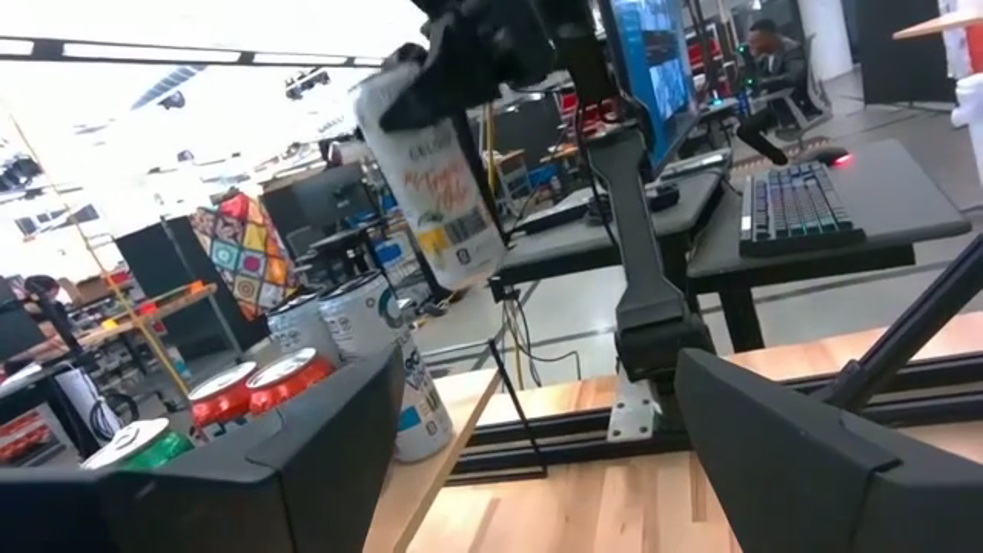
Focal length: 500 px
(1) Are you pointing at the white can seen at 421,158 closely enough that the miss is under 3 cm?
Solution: No.
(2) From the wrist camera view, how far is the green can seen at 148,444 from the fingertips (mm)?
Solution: The fingertips are 330 mm from the green can seen at 148,444.
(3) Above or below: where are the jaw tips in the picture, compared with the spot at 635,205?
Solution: The jaw tips appear below the spot at 635,205 in the picture.
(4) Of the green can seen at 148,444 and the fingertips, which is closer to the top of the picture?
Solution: The fingertips are closer to the top edge than the green can seen at 148,444.
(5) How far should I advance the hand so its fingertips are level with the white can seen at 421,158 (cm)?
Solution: About 27 cm.
